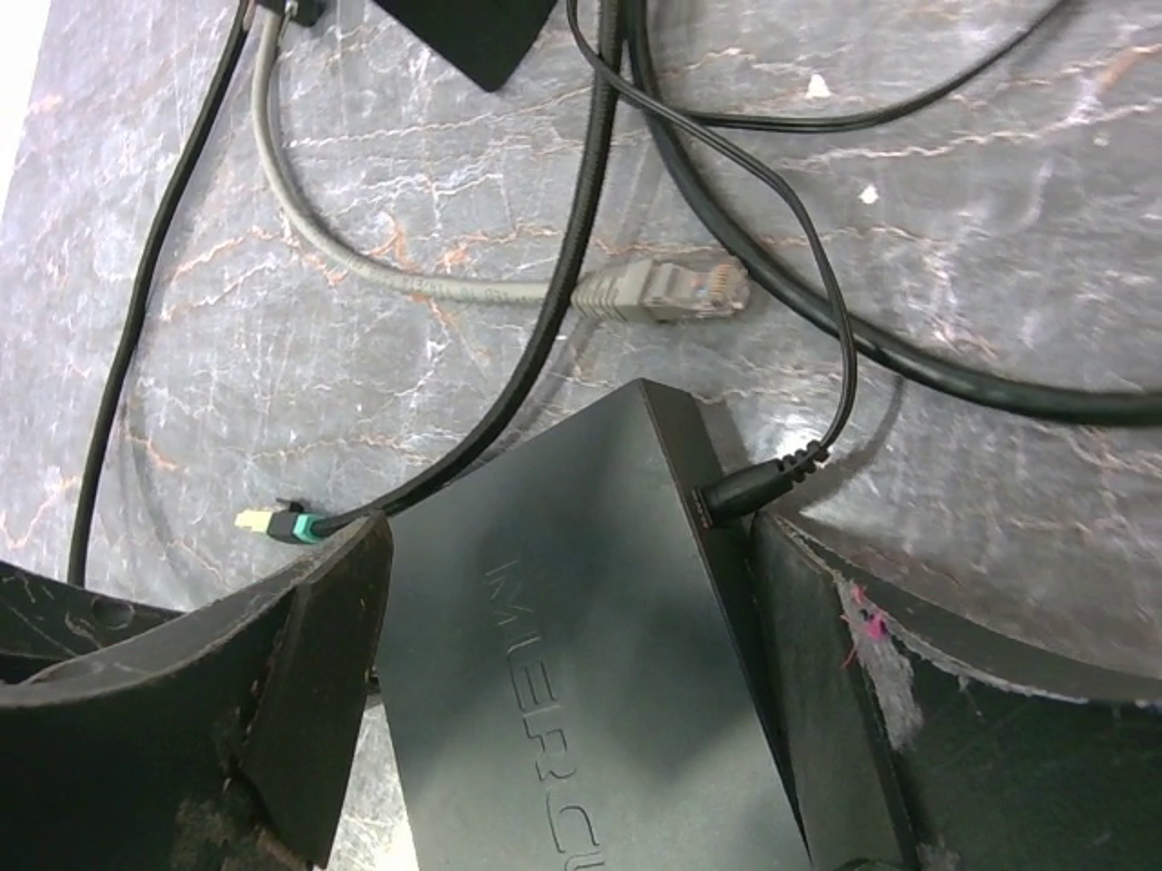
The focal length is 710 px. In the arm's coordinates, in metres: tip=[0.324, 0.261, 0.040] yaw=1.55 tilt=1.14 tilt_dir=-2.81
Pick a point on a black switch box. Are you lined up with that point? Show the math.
Black switch box: at (581, 690)
Where the gripper would land if lowered straight down: (570, 536)
Gap right in the picture: about 0.002 m
Gap up in the picture: about -0.031 m
Picture right, in the arm's axes = (cos(yaw), sin(yaw)) = (cos(1.55), sin(1.55)) = (0.021, 1.000)
Picture up, in the arm's axes = (-sin(yaw), cos(yaw)) = (-1.000, 0.021)
Move = gap right * picture right + gap up * picture up = 0.002 * (0.021, 1.000) + (-0.031) * (-1.000, 0.021) = (0.031, 0.001) m
Goal = tip + move = (0.324, 0.261) + (0.031, 0.001) = (0.355, 0.262) m
Length of the move = sqrt(0.031^2 + 0.001^2) = 0.031 m
Lined up (within 0.02 m)? 0.031 >= 0.02, so no
